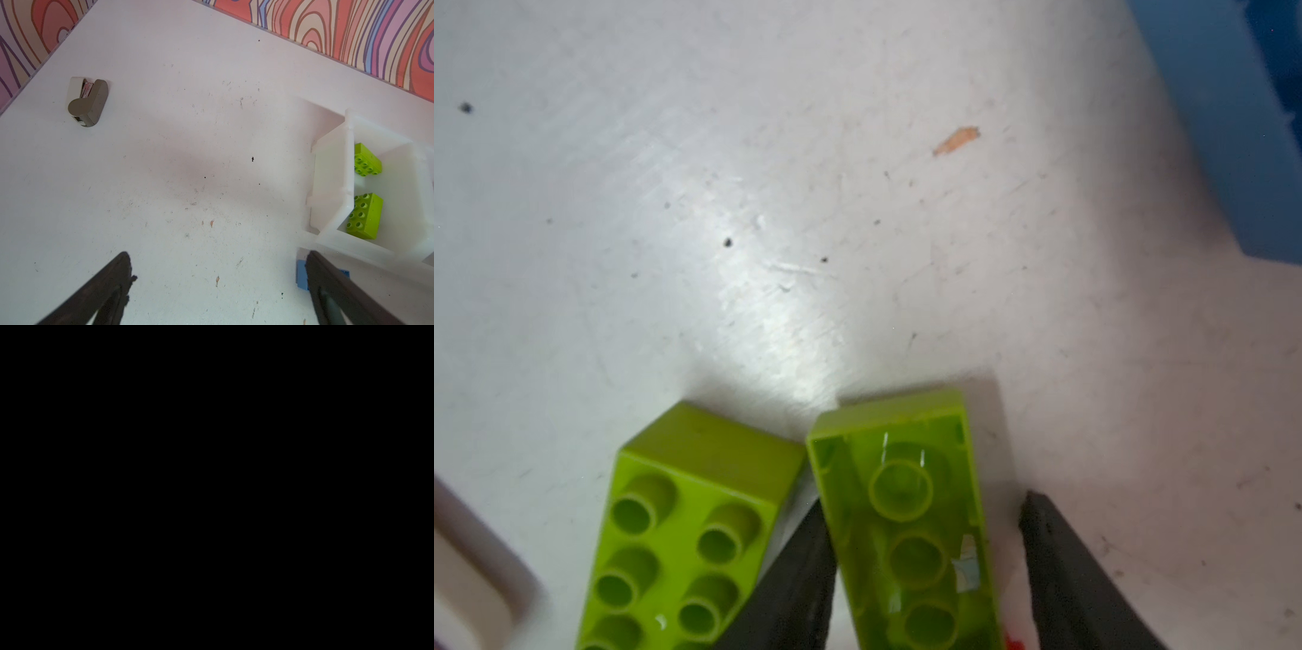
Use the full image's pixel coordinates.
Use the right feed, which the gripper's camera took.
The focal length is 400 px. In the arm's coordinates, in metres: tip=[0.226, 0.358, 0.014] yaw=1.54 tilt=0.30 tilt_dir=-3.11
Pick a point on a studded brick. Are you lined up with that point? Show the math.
Studded brick: at (679, 529)
Where the gripper would land: (922, 519)
Gap right in the picture ≈ -0.046 m
Gap up in the picture ≈ 0.010 m, ignoring height (the point only appears below the landing spot because of the viewpoint)
Picture right, in the arm's axes = (cos(yaw), sin(yaw)) = (cos(1.54), sin(1.54)) = (0.031, 1.000)
Picture up, in the arm's axes = (-sin(yaw), cos(yaw)) = (-1.000, 0.031)
Move = gap right × picture right + gap up × picture up = -0.046 × (0.031, 1.000) + 0.010 × (-1.000, 0.031) = (-0.011, -0.046) m
Target = tip + move = (0.226, 0.358) + (-0.011, -0.046) = (0.215, 0.312) m
Length of the move = √((-0.011)² + (-0.046)²) = 0.047 m
Lined up (within 0.02 m)? 0.047 ≥ 0.02, so no
